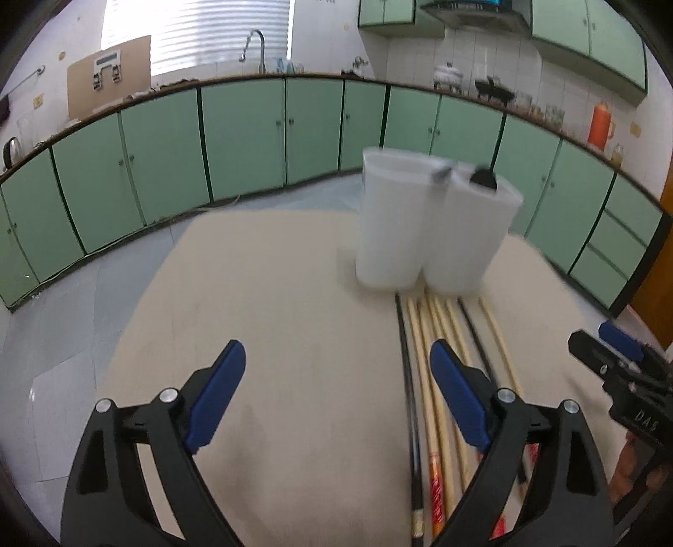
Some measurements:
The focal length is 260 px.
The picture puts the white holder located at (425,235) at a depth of 0.21 meters.
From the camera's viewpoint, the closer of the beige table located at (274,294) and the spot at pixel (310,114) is the beige table located at (274,294).
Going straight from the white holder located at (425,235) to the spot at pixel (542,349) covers 0.18 meters.
